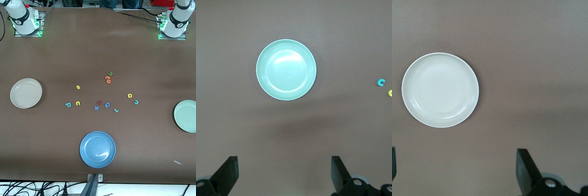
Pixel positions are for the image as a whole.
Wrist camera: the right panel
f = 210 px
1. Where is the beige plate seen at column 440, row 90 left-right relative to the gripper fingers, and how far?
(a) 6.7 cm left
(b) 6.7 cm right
a
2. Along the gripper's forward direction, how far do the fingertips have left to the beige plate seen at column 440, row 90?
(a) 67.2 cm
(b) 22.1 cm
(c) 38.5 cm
c
